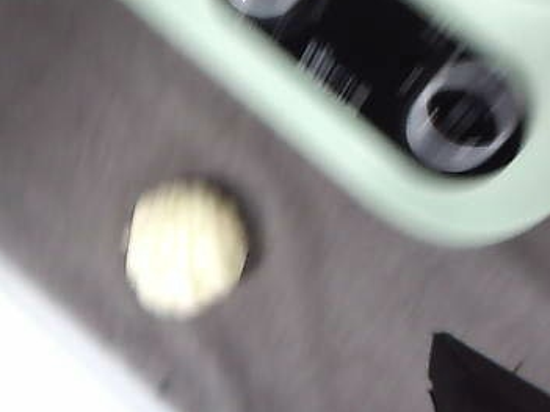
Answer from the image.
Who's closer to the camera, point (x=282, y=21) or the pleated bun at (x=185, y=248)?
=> Point (x=282, y=21).
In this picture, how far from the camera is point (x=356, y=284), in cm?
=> About 32.4cm.
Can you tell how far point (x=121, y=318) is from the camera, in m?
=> About 0.336m.
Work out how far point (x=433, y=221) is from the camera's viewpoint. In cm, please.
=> About 26.3cm.
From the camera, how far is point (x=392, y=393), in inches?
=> About 12.9in.
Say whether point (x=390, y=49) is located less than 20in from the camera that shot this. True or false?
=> True.
